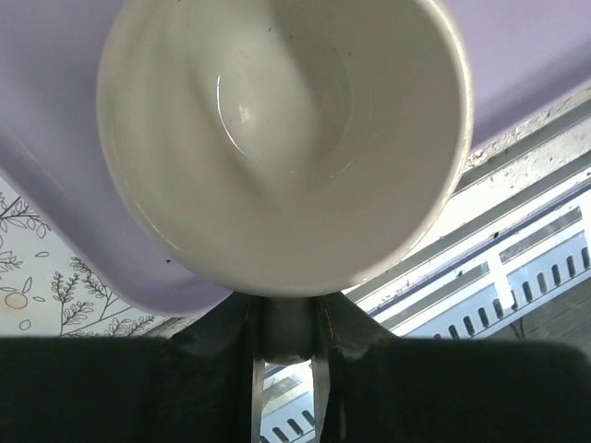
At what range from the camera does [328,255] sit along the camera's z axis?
0.097 meters

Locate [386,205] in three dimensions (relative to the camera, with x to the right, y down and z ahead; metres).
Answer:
(0.025, -0.006, 0.101)

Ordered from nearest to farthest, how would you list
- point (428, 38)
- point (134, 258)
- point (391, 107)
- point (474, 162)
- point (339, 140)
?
point (428, 38)
point (391, 107)
point (339, 140)
point (134, 258)
point (474, 162)

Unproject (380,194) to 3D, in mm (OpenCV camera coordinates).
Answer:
(24, -9, 105)

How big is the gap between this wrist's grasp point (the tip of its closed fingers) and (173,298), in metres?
0.065

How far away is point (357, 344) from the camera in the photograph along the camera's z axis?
2.79 inches

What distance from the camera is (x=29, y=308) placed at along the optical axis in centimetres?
16.9

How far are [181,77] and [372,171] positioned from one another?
64 millimetres

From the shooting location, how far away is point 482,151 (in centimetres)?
18.8

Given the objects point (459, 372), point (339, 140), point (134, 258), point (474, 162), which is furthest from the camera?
point (474, 162)

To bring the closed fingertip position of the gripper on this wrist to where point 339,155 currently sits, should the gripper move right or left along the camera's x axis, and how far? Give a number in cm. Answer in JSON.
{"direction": "right", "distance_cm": 1.9}

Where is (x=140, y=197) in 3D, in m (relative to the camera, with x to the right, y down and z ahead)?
(-0.037, -0.007, 0.085)

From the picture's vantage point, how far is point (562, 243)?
0.222 m

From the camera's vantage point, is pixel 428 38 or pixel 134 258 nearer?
pixel 428 38

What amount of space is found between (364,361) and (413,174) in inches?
2.69

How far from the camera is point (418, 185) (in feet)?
0.310

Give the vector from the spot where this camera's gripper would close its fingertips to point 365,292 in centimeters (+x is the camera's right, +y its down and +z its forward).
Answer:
(4.2, 1.9, 5.5)

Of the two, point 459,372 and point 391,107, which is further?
point 391,107

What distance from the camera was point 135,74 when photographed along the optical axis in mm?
86

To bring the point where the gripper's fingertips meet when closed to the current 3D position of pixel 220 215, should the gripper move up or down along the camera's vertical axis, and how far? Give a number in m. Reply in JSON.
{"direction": "up", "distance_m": 0.022}

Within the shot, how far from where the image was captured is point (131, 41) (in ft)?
0.263

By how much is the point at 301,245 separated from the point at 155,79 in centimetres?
5.9

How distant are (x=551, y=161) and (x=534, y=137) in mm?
20

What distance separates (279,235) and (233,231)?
14mm

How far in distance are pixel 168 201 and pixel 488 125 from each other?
0.537 ft

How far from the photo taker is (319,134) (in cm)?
13.1

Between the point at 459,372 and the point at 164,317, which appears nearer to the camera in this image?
the point at 459,372
